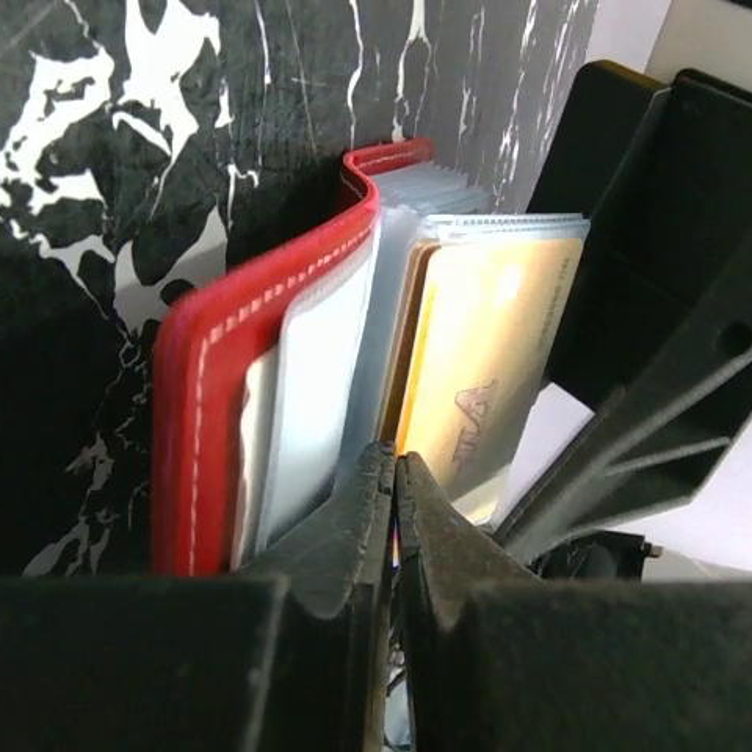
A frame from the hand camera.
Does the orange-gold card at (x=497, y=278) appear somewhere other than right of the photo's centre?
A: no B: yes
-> A: no
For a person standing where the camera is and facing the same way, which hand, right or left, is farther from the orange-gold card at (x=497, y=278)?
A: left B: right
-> A: left
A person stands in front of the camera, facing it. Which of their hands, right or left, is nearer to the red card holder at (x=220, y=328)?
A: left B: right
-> B: right
